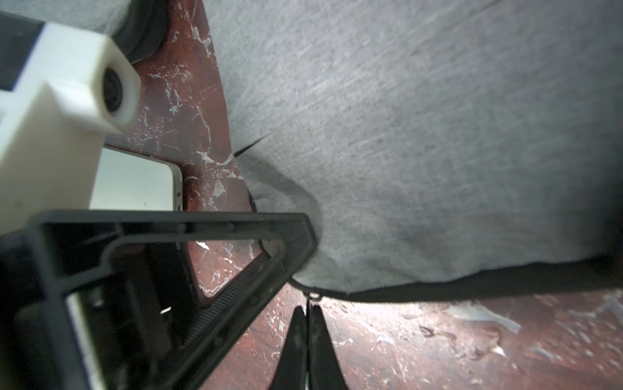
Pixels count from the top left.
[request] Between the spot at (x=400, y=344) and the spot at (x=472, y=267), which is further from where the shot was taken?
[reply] That would be the spot at (x=400, y=344).
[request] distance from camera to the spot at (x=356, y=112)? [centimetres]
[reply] The depth is 8.2 centimeters.
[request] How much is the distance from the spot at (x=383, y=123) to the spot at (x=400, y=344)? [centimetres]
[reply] ~10.5 centimeters
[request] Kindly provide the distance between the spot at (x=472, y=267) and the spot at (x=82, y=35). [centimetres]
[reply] ~17.7 centimeters
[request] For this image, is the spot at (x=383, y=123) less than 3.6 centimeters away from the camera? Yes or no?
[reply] No
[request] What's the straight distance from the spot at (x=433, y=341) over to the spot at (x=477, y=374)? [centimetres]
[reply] About 2.0 centimeters.
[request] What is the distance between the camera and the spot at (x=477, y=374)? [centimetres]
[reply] That's 9.9 centimeters.
